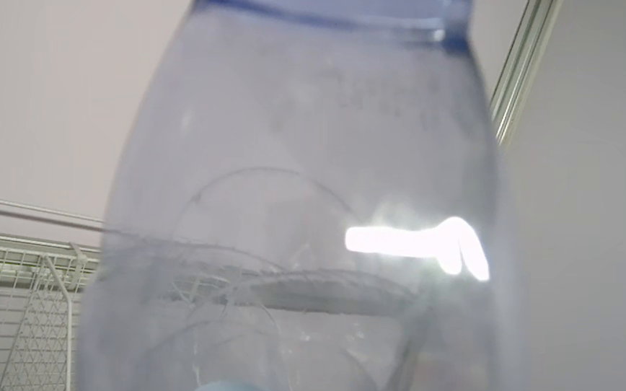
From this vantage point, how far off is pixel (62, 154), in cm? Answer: 41.1 cm
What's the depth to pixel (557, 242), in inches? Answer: 30.5 in
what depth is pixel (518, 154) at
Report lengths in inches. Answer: 32.9 in
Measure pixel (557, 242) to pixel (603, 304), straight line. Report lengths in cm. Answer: 10.0 cm
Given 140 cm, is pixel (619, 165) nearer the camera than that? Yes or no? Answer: yes
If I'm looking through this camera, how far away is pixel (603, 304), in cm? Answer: 72.2 cm
